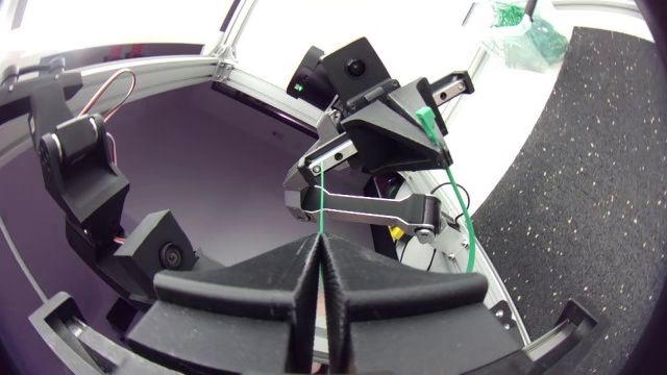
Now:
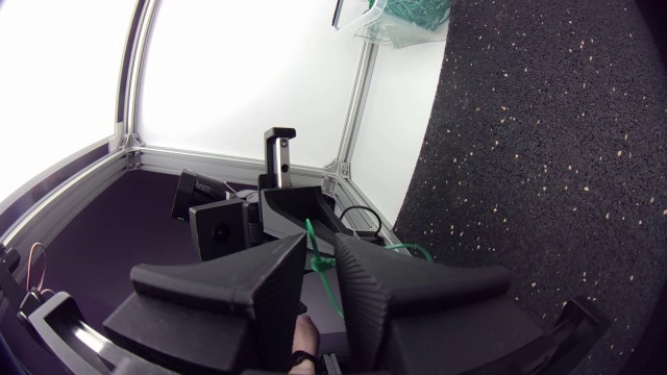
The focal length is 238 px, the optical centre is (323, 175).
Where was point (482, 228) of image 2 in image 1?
[555, 234]
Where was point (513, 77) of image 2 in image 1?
[603, 125]
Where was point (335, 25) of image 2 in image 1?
[463, 24]
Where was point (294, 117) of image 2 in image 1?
hidden
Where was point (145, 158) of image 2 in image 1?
[235, 74]
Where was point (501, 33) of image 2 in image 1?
[602, 89]
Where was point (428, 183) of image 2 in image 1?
[516, 187]
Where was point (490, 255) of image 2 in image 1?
[557, 258]
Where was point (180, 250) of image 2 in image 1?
[215, 183]
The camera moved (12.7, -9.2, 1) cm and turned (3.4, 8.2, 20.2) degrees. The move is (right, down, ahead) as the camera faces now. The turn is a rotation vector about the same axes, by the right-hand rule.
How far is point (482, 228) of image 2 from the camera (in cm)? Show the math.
Same point in image 1: (555, 234)
Lens distortion: too large to triangulate
Estimated depth ≈ 26.9 cm
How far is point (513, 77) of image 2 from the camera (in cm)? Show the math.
Same point in image 1: (603, 125)
Lens distortion: too large to triangulate
Estimated depth ≈ 22.5 cm
